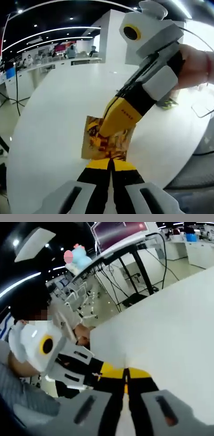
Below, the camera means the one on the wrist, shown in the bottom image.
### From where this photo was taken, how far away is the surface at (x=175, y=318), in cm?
15.9

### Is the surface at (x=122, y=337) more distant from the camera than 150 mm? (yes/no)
Yes

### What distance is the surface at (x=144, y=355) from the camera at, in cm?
15.8

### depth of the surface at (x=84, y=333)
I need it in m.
0.628

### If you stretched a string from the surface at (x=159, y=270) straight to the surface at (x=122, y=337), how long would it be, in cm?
191.5

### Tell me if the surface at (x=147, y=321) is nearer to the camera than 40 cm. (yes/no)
Yes

